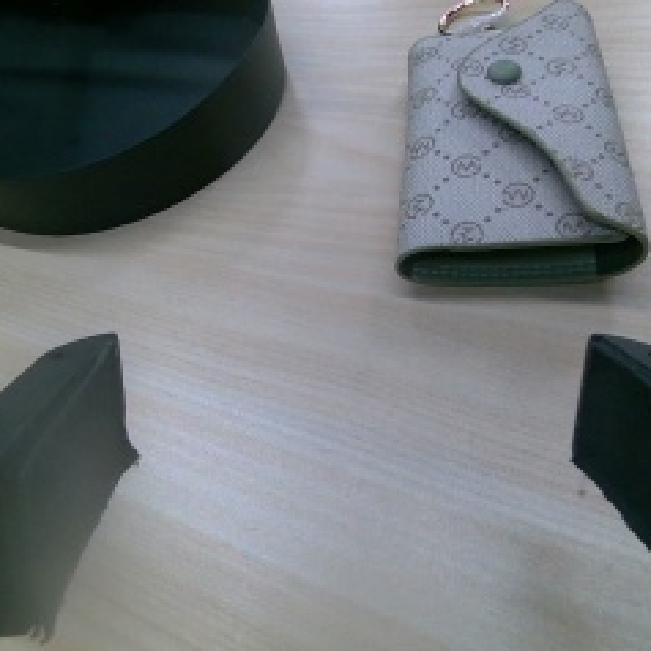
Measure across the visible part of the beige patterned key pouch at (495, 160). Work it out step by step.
Actual size ~ 6.1 cm
Opposite edges: (404, 183), (619, 129)
Size in the image = sqrt((619 - 404)**2 + (183 - 129)**2) = 222 px
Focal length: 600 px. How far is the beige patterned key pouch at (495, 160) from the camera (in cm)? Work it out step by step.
Distance = focal length * actual size / size in the image = 600 * 6.1 / 222 = 16.5 cm
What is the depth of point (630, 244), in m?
0.158
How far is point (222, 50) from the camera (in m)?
0.269
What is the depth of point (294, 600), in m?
0.137
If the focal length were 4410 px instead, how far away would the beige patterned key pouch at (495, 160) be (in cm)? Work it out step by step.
Distance = focal length * actual size / size in the image = 4410 * 6.1 / 222 = 121.2 cm
